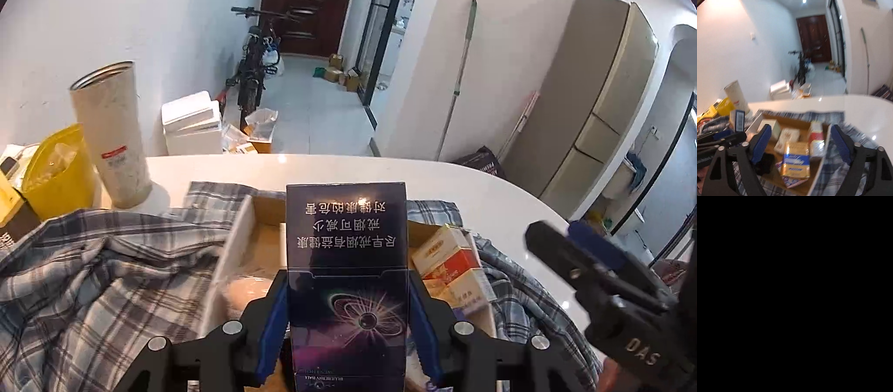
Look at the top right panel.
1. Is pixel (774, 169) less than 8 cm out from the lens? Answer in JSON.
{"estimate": false}
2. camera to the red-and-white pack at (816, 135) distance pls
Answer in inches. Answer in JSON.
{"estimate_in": 7.2}
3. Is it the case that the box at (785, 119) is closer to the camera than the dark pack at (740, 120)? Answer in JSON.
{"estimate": false}
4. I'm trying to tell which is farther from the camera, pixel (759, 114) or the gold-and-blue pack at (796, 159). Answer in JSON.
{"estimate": "pixel (759, 114)"}
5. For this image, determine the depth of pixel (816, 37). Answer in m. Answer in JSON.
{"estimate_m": 3.138}
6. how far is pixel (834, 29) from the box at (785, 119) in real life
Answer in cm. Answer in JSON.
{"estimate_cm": 307.9}
